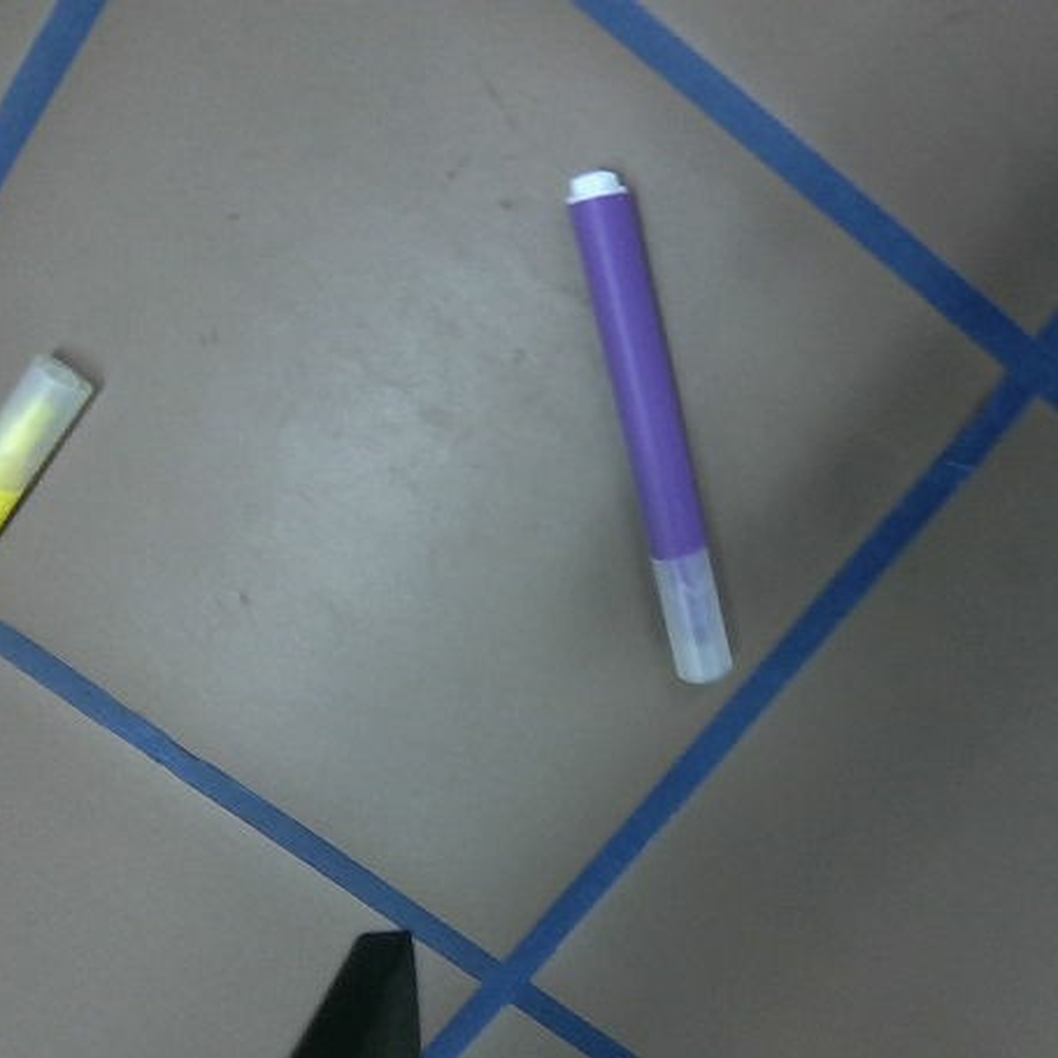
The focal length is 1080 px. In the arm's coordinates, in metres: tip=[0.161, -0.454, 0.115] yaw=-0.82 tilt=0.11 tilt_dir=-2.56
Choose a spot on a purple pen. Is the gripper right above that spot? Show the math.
Purple pen: at (605, 215)
Spot straight below the gripper: (713, 668)
Gap right in the picture ≈ -0.025 m
Gap up in the picture ≈ 0.116 m
Picture right, in the arm's axes = (cos(yaw), sin(yaw)) = (cos(-0.82), sin(-0.82)) = (0.682, -0.731)
Picture up, in the arm's axes = (-sin(yaw), cos(yaw)) = (0.731, 0.682)
Move = gap right × picture right + gap up × picture up = -0.025 × (0.682, -0.731) + 0.116 × (0.731, 0.682) = (0.068, 0.097) m
Goal = tip + move = (0.161, -0.454) + (0.068, 0.097) = (0.229, -0.357) m
Length of the move = √(0.068² + 0.097²) = 0.118 m
Lined up (within 0.02 m)? 0.118 ≥ 0.02, so no
